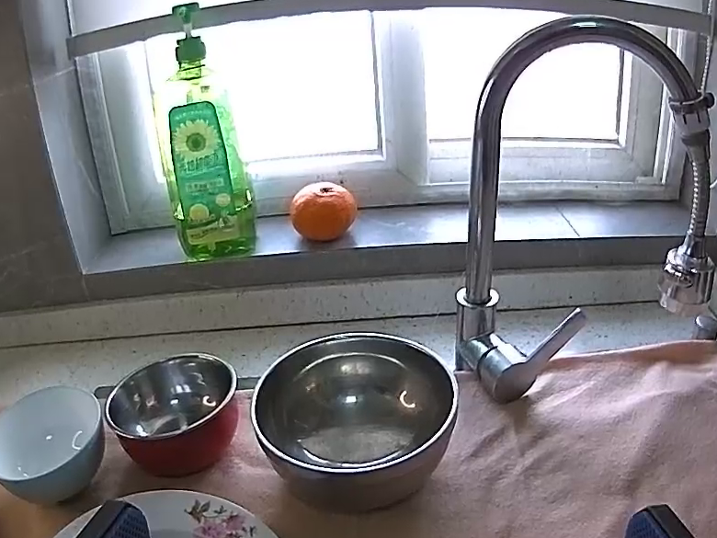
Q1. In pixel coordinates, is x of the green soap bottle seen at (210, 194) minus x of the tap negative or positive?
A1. negative

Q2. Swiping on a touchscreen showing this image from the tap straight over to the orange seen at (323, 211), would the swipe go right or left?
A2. left

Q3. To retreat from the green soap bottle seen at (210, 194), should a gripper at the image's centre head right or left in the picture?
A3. right

